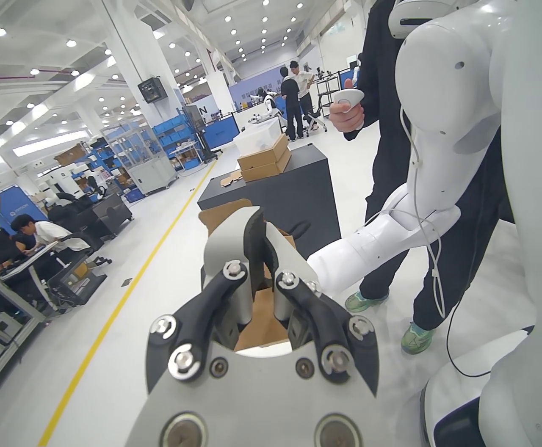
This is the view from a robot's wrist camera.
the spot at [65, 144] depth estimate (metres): 5.55
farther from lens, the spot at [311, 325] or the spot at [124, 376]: spot at [124, 376]
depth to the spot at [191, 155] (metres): 5.94
